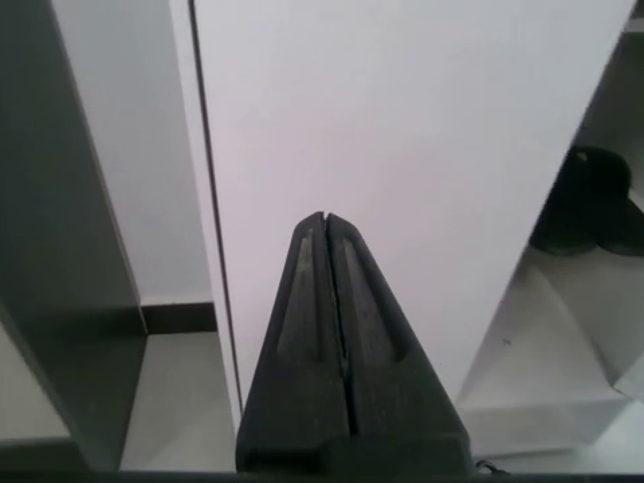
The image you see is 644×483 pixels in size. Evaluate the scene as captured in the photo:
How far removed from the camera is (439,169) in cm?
29.5

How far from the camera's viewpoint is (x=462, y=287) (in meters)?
0.371

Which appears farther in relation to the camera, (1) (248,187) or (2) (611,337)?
(2) (611,337)

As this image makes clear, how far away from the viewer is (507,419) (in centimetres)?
59.3

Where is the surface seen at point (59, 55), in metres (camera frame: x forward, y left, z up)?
(0.449, 0.276, 0.195)

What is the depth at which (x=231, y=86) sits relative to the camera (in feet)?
0.796

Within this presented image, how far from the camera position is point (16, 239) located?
1.180ft

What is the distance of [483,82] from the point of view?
0.858 ft

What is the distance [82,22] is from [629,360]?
0.711 metres

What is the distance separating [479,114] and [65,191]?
40.8 centimetres

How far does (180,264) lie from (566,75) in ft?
1.837

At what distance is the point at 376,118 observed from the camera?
266 mm

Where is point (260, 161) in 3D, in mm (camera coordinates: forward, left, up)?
(274, 39, 49)

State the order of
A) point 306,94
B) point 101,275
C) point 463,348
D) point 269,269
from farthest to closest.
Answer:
point 101,275 > point 463,348 > point 269,269 > point 306,94

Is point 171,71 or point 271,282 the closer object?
point 271,282

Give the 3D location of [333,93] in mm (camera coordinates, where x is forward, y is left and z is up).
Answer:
(253, -5, 83)

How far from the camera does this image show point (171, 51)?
48.0 centimetres

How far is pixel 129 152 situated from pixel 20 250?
0.717 ft

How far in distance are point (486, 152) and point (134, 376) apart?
596mm

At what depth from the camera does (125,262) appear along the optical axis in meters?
0.634

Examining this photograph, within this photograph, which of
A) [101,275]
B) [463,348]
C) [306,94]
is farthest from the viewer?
[101,275]

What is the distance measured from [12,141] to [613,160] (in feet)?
1.951
